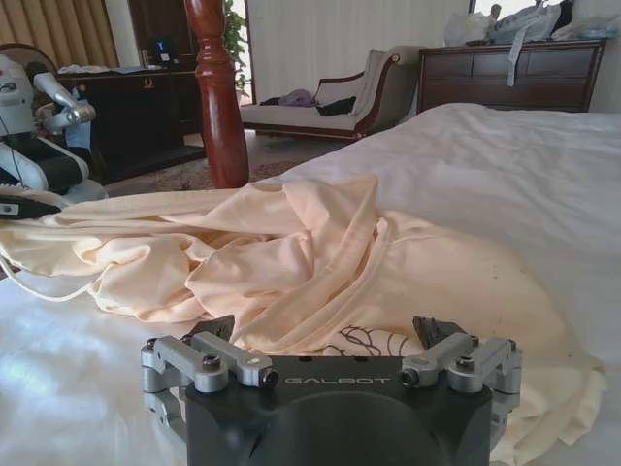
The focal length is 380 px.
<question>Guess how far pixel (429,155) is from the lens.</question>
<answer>Around 0.847 metres</answer>
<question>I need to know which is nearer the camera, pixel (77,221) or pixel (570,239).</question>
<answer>Pixel (77,221)</answer>
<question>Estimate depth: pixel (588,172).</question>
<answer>Around 0.700 metres</answer>
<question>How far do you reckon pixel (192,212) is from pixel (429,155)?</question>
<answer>Around 0.629 metres</answer>
